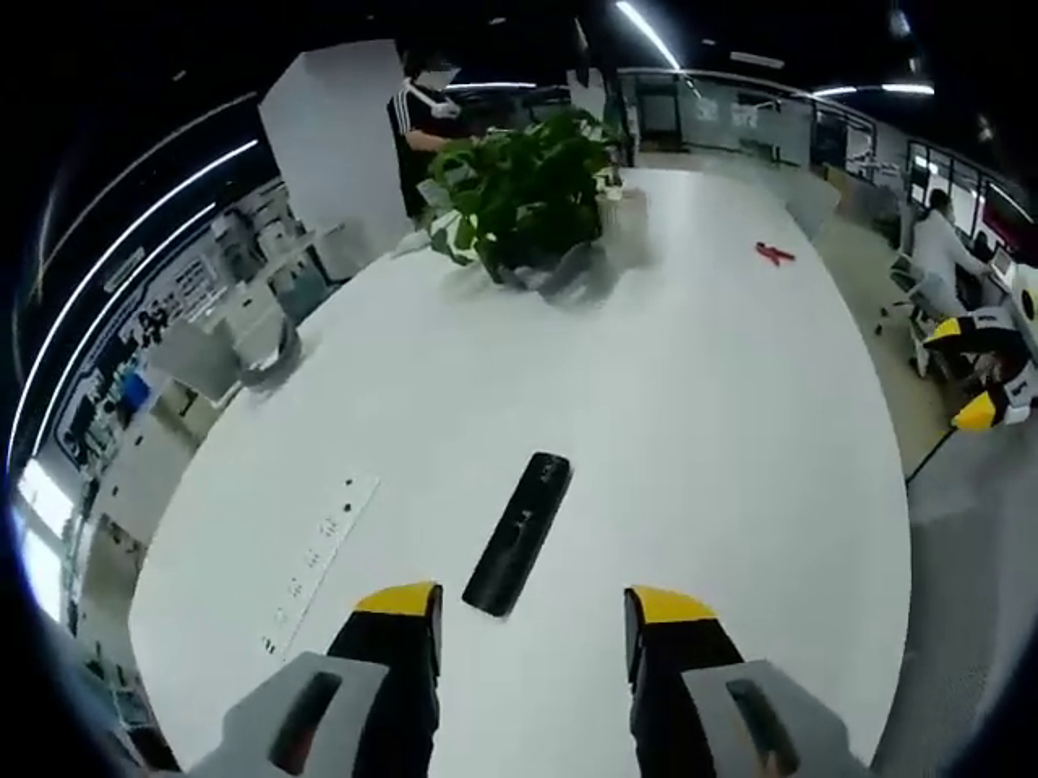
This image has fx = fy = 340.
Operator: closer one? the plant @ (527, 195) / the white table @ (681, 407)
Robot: white table
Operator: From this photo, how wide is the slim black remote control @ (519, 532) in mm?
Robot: 43
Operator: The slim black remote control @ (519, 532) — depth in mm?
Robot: 276
